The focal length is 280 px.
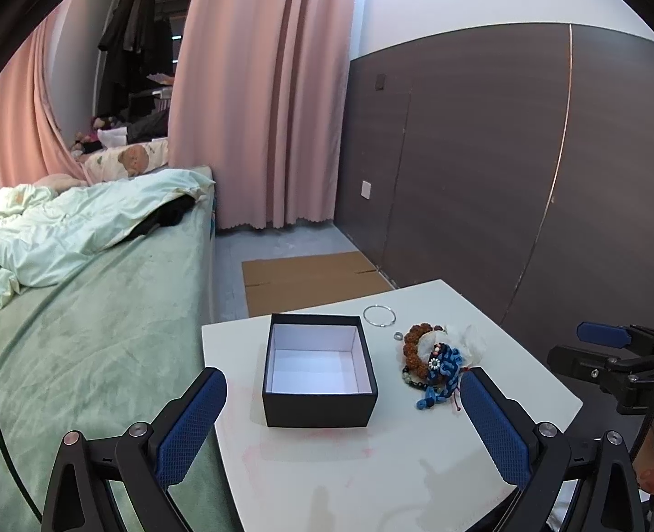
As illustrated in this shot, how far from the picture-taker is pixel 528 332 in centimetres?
63.1

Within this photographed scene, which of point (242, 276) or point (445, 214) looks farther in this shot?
point (242, 276)

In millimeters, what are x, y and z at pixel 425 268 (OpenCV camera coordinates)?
(397, 8, 1085)

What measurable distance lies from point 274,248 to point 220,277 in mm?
400

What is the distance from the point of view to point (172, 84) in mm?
1275

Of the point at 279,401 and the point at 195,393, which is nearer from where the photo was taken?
the point at 195,393

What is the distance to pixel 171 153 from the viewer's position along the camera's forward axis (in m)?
1.369

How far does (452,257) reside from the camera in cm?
93.7

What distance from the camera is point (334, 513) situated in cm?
16.7

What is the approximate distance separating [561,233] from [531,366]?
0.427 meters

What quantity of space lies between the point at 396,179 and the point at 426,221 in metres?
0.286

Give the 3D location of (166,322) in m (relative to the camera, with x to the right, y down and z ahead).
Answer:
(-0.237, 0.078, 0.360)

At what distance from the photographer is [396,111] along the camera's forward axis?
1134mm

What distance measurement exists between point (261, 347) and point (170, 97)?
168.5 centimetres

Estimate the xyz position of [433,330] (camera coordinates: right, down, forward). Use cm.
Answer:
(14.1, 8.4, 34.5)

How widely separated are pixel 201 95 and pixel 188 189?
3.056 feet

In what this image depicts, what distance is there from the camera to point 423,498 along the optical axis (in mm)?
176

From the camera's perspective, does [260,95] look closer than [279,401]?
No

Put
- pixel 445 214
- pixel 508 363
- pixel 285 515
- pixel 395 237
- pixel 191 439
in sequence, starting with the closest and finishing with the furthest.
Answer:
1. pixel 191 439
2. pixel 285 515
3. pixel 508 363
4. pixel 445 214
5. pixel 395 237

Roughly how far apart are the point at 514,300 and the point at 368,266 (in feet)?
2.841

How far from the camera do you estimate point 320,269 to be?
4.678ft

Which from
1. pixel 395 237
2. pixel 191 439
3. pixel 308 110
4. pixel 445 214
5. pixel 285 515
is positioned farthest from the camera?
pixel 308 110

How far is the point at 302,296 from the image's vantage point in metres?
1.198
